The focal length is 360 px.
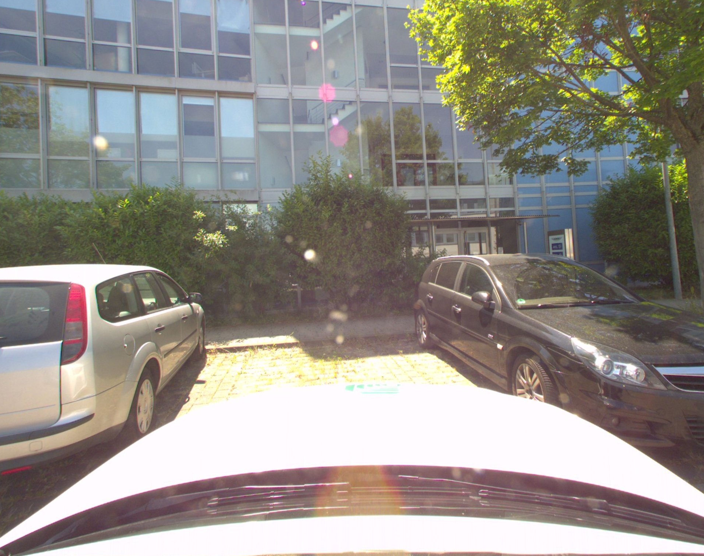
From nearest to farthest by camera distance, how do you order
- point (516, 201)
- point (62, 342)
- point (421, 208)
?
1. point (62, 342)
2. point (516, 201)
3. point (421, 208)

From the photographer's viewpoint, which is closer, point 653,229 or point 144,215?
point 144,215

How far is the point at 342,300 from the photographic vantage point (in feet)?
29.7

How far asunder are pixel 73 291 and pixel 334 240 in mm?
5769

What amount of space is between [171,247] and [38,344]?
5.72m

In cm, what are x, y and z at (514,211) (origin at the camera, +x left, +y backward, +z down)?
(-640, -1354, -257)

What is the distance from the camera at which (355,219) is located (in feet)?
27.4

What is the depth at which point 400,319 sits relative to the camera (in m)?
8.02

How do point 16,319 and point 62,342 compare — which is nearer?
point 62,342

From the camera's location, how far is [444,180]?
17650 millimetres

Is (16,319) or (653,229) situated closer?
(16,319)

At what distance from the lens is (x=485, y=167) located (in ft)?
43.0

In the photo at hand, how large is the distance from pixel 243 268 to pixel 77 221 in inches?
133

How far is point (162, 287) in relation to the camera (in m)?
4.12

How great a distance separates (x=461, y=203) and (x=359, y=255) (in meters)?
7.59

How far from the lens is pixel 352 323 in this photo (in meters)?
7.90

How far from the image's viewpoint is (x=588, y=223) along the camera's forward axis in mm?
13558

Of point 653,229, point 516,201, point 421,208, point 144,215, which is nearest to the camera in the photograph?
point 144,215

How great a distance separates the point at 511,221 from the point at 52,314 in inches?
560

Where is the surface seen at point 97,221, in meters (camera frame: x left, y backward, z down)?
(5.16, -7.48, -1.16)

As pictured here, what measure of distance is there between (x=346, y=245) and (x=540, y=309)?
218 inches

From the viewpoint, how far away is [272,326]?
772 cm

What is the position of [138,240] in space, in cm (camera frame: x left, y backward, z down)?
(438, -754, -78)
